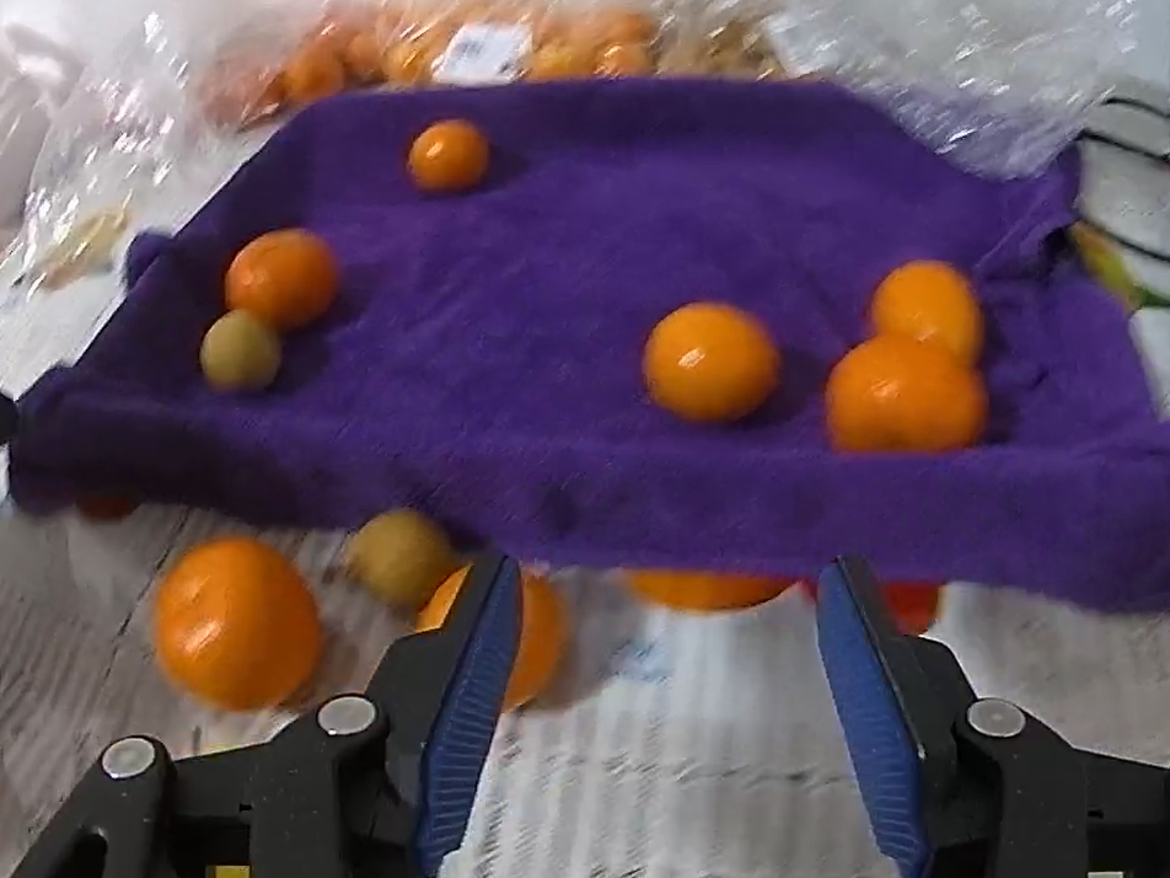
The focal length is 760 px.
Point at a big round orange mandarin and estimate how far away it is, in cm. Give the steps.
Pixel: (710, 355)
Edges: (643, 362), (779, 362)
Apparent size = 779 − 643 = 136 px
Actual size ≈ 3.7 cm
Depth = focal length × actual size ÷ apparent size = 760 × 3.7 ÷ 136 = 20.7 cm
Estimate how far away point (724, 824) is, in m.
0.141
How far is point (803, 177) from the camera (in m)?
0.305
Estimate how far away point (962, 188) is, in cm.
27.6
